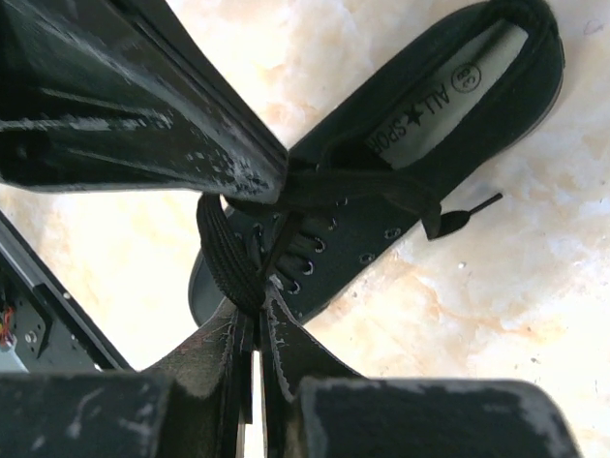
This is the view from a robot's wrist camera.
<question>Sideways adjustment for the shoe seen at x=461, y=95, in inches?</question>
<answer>right 3.5 in</answer>
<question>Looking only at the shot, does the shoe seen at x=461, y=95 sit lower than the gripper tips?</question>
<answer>no</answer>
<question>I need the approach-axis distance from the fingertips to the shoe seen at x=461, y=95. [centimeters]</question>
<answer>approximately 8.2 cm</answer>
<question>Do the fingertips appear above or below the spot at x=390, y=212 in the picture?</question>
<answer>below</answer>
